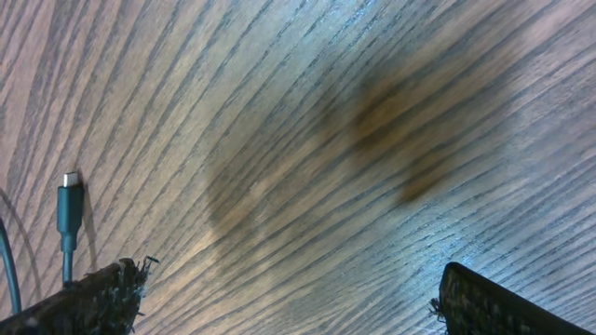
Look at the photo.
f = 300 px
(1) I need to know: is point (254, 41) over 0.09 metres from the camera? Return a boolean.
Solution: true
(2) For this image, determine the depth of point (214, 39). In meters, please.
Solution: 0.119 metres
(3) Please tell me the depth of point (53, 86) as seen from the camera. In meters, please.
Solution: 0.143 metres
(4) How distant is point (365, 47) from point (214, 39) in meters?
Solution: 0.059 metres
